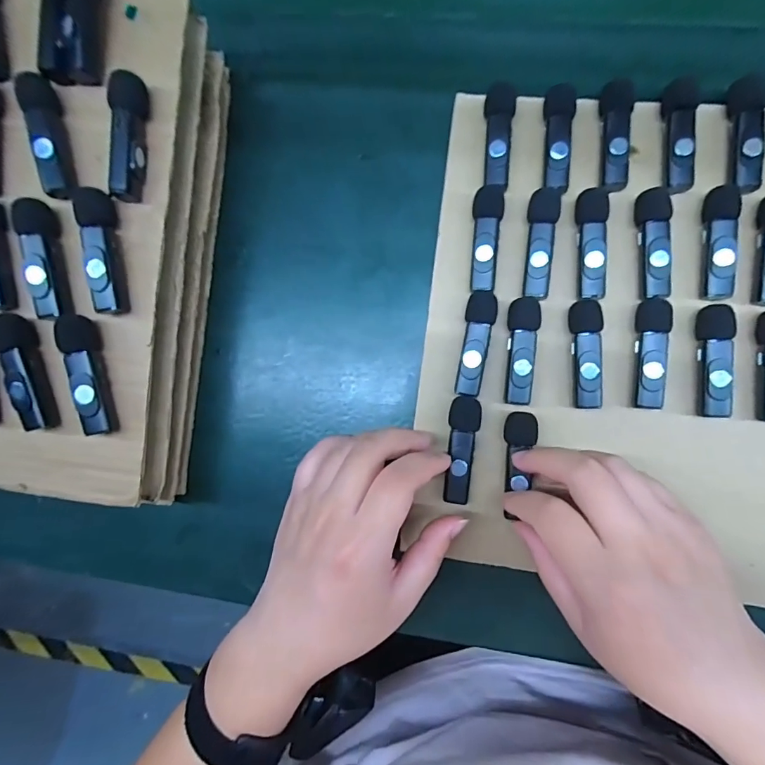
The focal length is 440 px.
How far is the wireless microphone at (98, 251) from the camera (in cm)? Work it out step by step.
Edges: (91, 188), (113, 314)
True size across the view ≈ 6.9 cm
Size in the image = sqrt((113 - 91)^2 + (314 - 188)^2) = 128 px
Depth = focal length * true size / size in the image = 440 * 6.9 / 128 = 23.7 cm
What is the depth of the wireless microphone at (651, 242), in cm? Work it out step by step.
Edges: (653, 188), (653, 297)
True size across the view ≈ 6.6 cm
Size in the image = 297 - 188 = 109 px
Depth = focal length * true size / size in the image = 440 * 6.6 / 109 = 26.6 cm
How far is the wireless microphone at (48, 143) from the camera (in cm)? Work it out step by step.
Edges: (30, 72), (66, 198)
True size across the view ≈ 7.1 cm
Size in the image = sqrt((66 - 30)^2 + (198 - 72)^2) = 131 px
Depth = focal length * true size / size in the image = 440 * 7.1 / 131 = 23.8 cm
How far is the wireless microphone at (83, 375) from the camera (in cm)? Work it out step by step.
Edges: (70, 314), (105, 434)
True size across the view ≈ 6.8 cm
Size in the image = sqrt((105 - 70)^2 + (434 - 314)^2) = 125 px
Depth = focal length * true size / size in the image = 440 * 6.8 / 125 = 23.9 cm
